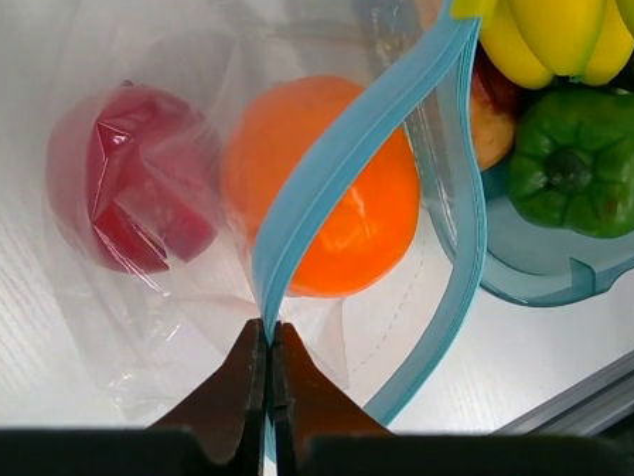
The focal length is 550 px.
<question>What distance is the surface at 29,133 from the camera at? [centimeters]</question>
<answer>About 25.0 cm.</answer>
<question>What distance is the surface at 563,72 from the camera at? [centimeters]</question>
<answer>About 23.6 cm.</answer>
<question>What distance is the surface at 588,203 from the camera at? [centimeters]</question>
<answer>About 28.5 cm.</answer>
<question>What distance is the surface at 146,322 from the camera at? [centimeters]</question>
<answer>About 27.9 cm.</answer>
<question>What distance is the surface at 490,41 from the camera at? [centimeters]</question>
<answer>About 27.3 cm.</answer>
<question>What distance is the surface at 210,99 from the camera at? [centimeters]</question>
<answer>About 27.2 cm.</answer>
